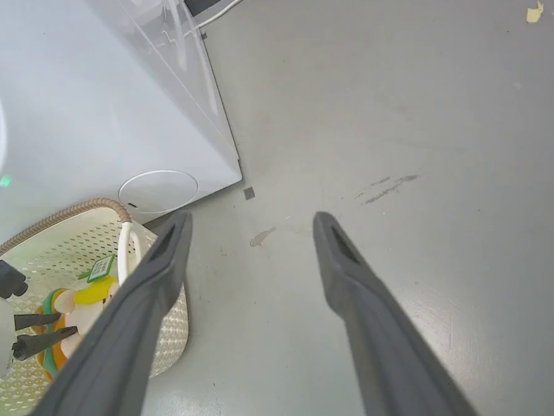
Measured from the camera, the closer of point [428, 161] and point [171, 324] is point [171, 324].
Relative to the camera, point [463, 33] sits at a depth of 19.4 inches.
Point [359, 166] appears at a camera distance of 18.2 inches.
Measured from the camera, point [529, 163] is 15.8 inches away.
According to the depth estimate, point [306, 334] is 15.5 inches from the camera.
